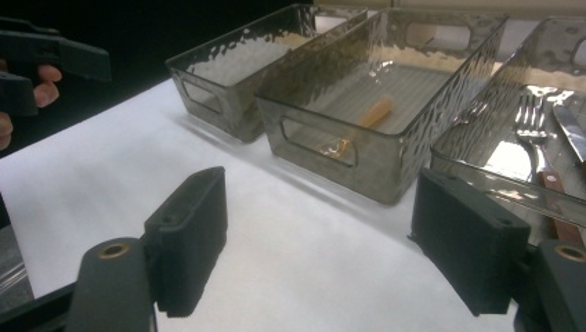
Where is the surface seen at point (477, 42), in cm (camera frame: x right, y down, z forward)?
(22.6, -15.1, 36.4)

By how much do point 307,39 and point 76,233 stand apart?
17.91 inches

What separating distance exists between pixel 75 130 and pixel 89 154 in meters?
0.09

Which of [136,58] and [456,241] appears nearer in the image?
[456,241]

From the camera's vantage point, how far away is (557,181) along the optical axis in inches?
9.49

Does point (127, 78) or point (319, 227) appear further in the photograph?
point (127, 78)

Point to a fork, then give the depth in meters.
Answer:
(531, 130), 0.295 meters

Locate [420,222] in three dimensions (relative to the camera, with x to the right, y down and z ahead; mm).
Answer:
(40, 17, 93)

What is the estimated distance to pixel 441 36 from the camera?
389 mm

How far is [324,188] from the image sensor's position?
287mm

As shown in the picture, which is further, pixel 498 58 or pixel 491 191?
pixel 498 58

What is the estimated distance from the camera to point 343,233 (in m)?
0.25

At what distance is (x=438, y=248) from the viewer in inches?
3.33

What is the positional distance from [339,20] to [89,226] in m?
0.44

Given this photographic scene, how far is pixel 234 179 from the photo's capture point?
319mm

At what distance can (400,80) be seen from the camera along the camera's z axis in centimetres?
41.0

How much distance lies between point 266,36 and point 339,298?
432 millimetres

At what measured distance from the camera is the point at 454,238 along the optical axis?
78 millimetres
